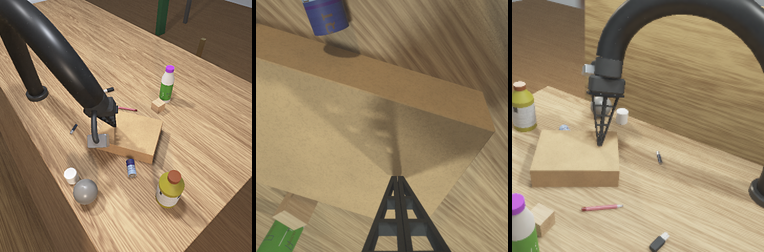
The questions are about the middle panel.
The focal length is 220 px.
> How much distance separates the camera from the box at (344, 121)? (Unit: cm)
15.7cm
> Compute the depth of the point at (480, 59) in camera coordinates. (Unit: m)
0.165m
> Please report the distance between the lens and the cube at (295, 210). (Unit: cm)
30.0cm
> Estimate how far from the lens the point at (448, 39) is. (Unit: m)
0.161m
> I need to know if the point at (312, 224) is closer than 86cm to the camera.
Yes
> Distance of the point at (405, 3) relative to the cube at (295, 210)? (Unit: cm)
28.3cm
